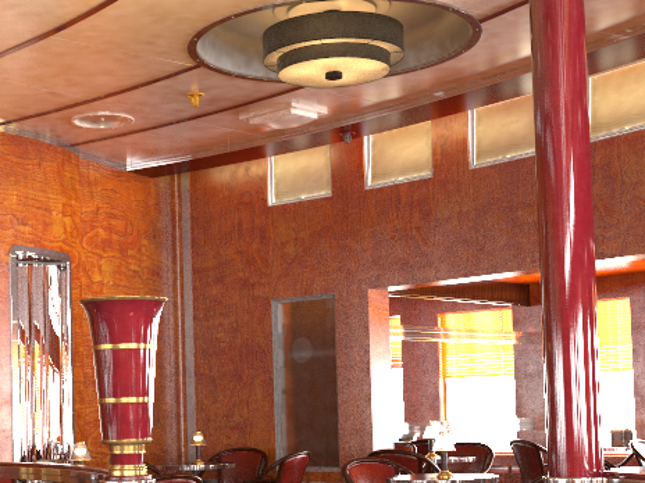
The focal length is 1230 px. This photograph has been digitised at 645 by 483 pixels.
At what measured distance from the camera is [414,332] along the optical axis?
10.4 meters

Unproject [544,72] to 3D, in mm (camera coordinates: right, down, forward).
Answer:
(837, -637, 4880)

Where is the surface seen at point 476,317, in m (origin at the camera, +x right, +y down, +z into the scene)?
(1.37, 0.69, 11.23)

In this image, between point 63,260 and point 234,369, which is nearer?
point 63,260

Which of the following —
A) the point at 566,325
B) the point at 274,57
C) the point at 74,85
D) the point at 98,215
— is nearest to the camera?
the point at 566,325

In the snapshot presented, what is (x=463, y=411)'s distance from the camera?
1091 cm

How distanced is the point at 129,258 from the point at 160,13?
13.3 feet

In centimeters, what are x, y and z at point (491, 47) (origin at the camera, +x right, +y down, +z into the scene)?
(97, -112, 744)

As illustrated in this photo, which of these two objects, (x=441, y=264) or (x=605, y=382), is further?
(x=605, y=382)

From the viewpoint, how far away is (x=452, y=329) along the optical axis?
35.7ft

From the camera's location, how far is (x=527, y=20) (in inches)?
274

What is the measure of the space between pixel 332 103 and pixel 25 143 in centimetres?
225

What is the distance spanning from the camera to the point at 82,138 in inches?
364

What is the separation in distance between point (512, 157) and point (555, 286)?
14.1ft

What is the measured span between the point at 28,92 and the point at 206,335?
3450 millimetres

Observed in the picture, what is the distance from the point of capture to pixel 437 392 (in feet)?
34.9

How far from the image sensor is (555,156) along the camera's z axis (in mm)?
4821

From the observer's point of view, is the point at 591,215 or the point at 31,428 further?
the point at 31,428

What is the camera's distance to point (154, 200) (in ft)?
35.1

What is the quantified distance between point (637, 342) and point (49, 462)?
6.18 metres

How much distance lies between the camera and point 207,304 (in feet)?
35.2

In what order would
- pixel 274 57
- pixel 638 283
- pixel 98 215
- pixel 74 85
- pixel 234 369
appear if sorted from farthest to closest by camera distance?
pixel 638 283 > pixel 234 369 > pixel 98 215 > pixel 74 85 > pixel 274 57

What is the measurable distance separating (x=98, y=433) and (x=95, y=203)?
185 centimetres
